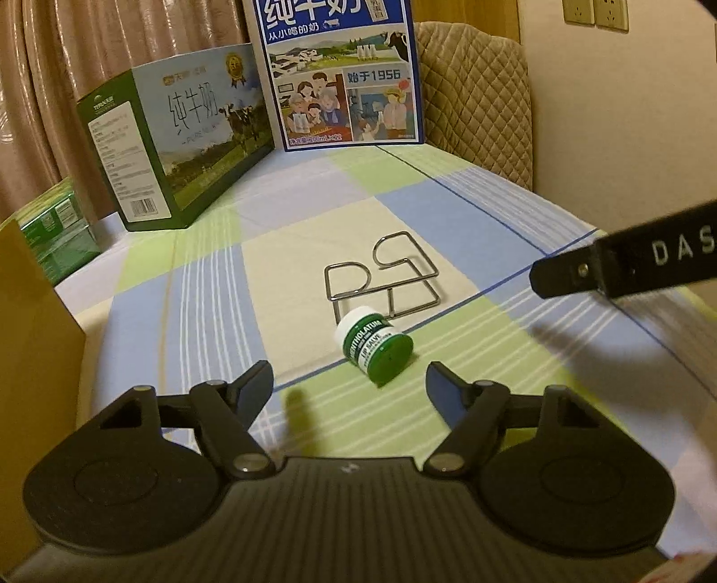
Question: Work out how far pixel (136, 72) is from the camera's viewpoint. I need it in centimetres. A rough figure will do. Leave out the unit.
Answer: 24

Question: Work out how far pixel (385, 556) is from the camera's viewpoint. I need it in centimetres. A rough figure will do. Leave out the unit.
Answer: 4

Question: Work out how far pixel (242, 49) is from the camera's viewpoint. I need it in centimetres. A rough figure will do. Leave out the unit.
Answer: 41

